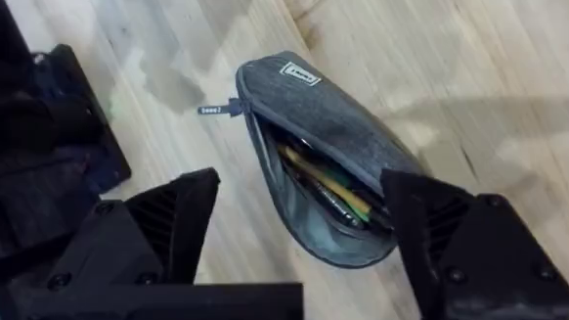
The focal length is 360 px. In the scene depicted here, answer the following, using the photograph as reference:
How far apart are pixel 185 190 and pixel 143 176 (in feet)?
1.144

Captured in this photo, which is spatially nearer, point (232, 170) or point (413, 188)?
point (413, 188)

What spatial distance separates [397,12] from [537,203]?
224mm

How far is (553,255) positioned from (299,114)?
272 mm

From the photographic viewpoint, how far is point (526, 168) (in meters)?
0.324

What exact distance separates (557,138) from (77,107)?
532mm

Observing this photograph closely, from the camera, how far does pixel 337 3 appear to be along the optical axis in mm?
363

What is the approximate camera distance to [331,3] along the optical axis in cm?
36.5

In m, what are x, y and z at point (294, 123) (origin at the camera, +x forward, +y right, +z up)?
(0.303, 0.009, 0.031)

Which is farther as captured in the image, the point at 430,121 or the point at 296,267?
the point at 296,267

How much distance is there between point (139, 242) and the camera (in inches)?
5.01

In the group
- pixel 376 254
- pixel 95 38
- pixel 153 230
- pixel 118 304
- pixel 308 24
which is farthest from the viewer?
pixel 95 38

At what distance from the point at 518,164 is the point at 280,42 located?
26.8cm

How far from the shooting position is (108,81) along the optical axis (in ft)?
1.581

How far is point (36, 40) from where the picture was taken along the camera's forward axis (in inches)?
20.27

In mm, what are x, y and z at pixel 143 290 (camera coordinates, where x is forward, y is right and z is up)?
(102, -39, -36)

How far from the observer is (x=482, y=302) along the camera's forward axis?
3.88 inches

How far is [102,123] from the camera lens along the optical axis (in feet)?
1.594

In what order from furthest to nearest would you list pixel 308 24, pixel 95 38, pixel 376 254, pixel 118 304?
pixel 95 38
pixel 308 24
pixel 376 254
pixel 118 304

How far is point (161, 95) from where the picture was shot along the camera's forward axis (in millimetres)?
455

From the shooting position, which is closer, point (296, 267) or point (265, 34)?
point (265, 34)

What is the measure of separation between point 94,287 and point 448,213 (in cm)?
12.5

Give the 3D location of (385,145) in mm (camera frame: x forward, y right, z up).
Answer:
(317, 91, 13)
